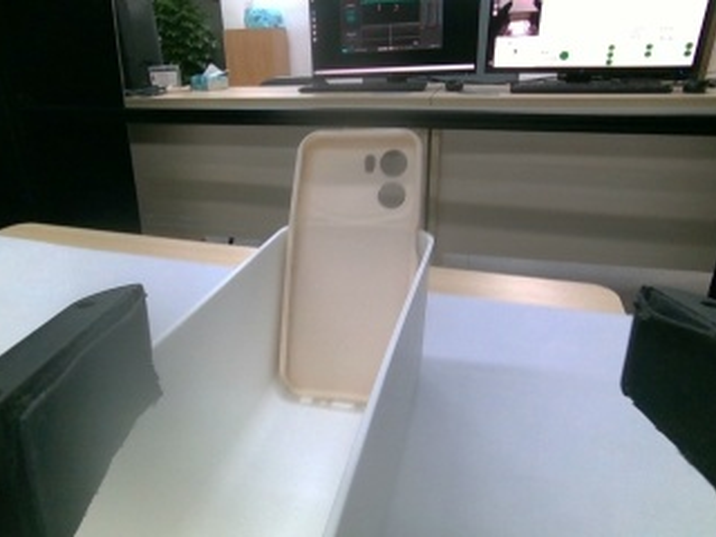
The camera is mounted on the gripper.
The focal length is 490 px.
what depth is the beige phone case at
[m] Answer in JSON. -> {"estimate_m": 0.31}
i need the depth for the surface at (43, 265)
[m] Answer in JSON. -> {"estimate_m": 0.50}
